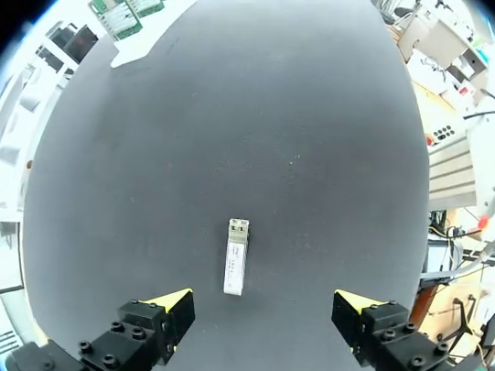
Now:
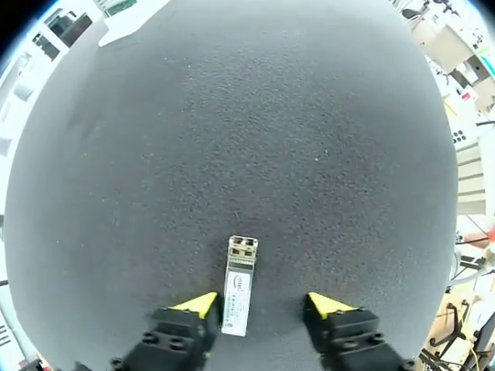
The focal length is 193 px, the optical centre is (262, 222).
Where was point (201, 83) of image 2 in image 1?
[205, 102]
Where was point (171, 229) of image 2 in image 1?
[184, 218]
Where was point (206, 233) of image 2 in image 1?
[211, 220]
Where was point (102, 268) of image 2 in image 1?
[124, 254]
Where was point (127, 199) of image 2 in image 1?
[148, 196]
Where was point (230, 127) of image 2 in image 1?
[229, 138]
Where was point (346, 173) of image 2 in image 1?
[323, 171]
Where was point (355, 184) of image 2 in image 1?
[332, 179]
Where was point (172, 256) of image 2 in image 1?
[184, 239]
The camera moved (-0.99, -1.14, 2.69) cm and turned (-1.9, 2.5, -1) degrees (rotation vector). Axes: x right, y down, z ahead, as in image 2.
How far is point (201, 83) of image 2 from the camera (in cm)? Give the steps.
Same point in image 1: (205, 102)
Lens distortion: too large to triangulate
Depth ≈ 10.1 cm
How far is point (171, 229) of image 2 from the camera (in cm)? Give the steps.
Same point in image 1: (184, 218)
Lens distortion: too large to triangulate
Depth ≈ 9.8 cm
